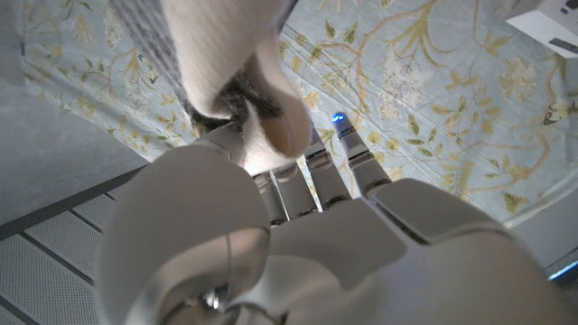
The estimated depth of the point at 411,20 from the camera is 446 millimetres.
The estimated depth of the point at 93,42 from the camera is 657 millimetres.
The estimated depth of the point at 97,166 from the camera is 1304 millimetres.
The estimated depth of the point at 419,175 from the camera is 535 millimetres.
The estimated depth of the point at 73,118 from the camera is 1040 millimetres.
The estimated depth of the point at 128,150 from the camera is 1477 millimetres.
Taking depth into account, the point at 97,166 and the point at 419,175 are 1750 millimetres apart.
The point at 432,13 has a depth from the camera of 435 millimetres.
